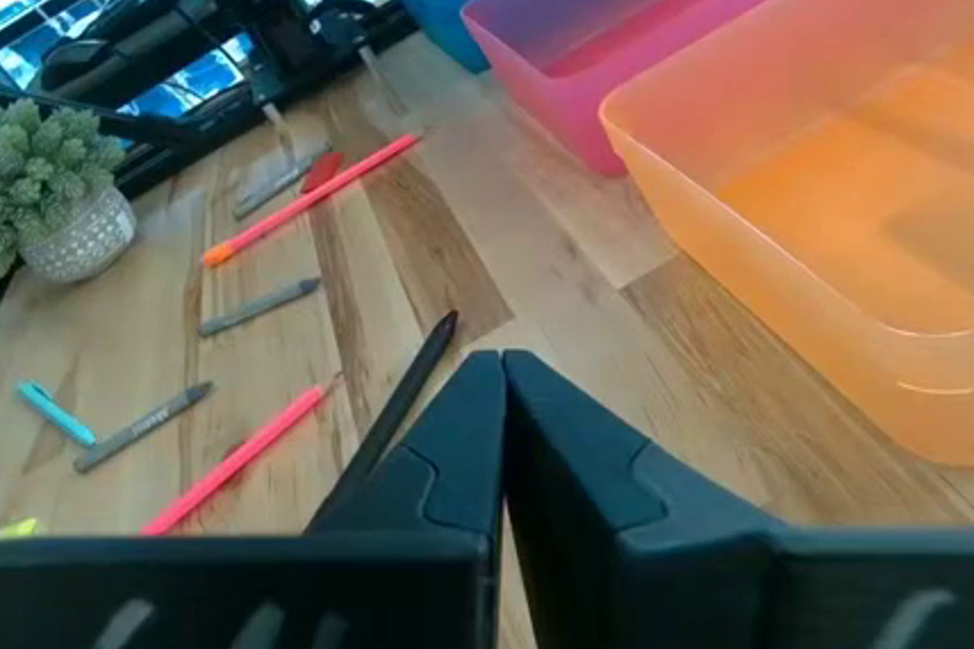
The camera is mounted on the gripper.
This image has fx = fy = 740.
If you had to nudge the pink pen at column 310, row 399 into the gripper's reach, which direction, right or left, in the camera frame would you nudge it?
Right.
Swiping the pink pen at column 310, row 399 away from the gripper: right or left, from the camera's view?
Left.
